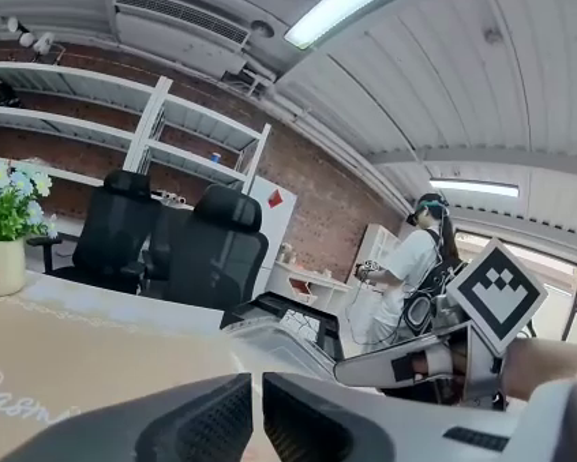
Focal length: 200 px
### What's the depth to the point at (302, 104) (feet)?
8.8

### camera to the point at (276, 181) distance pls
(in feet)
8.9

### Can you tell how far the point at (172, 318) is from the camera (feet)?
0.9

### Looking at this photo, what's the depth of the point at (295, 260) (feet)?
9.9

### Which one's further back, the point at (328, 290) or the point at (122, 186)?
point at (328, 290)

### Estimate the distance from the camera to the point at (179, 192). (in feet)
6.7

